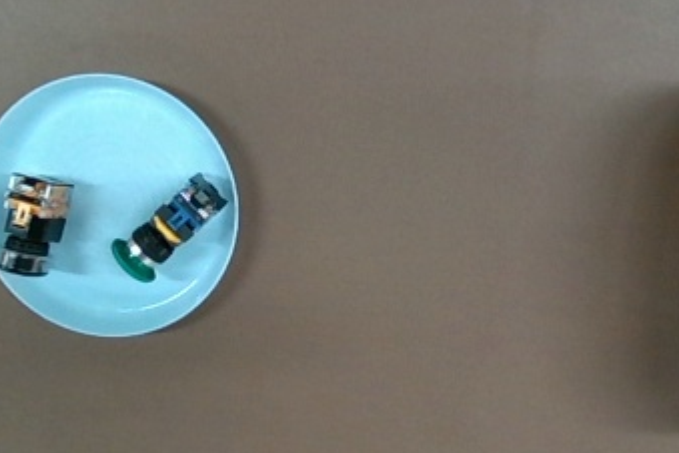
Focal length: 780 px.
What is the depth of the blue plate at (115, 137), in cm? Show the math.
Actual size ≈ 18.4 cm
Opposite edges: (105, 75), (105, 335)
Size in pixels = 335 - 75 = 260 px
Distance from the camera = focal length × actual size / size in pixels = 780 × 18.4 / 260 = 55.2 cm
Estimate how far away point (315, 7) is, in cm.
52.8
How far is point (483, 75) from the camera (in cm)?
53.4
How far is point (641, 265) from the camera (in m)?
0.56
